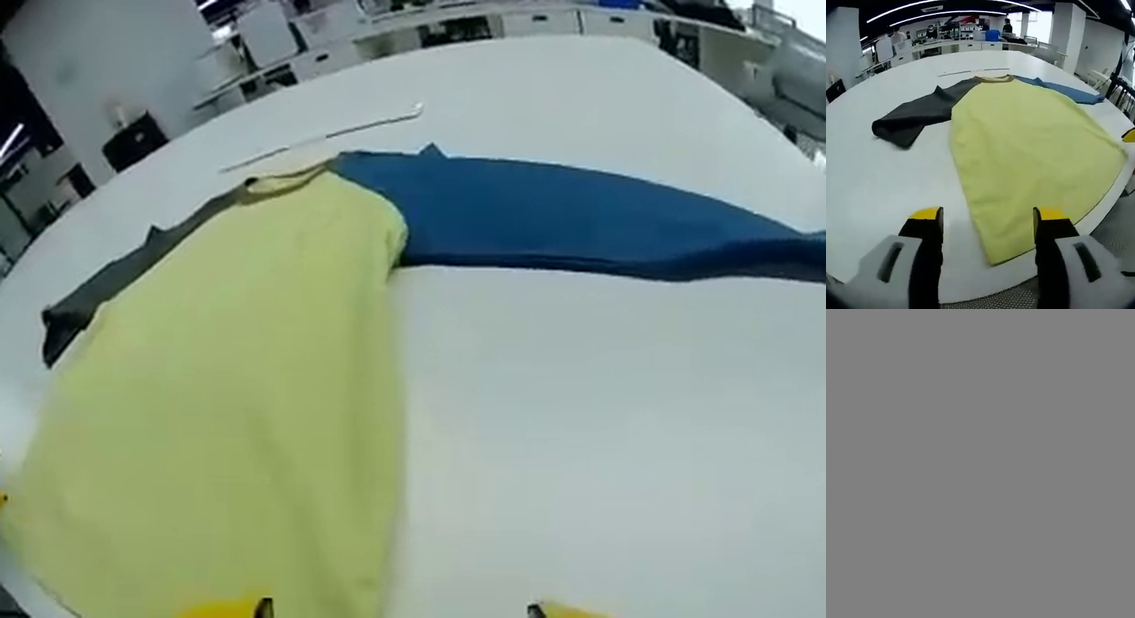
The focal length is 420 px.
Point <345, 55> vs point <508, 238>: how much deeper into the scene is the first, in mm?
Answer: 1776
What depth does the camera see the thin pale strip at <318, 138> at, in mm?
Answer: 515
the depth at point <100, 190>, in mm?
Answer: 1140
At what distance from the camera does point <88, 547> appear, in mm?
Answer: 161
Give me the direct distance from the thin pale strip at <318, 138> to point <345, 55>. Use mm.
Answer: 1948
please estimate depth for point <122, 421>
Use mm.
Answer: 224
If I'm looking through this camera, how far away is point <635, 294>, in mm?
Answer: 196
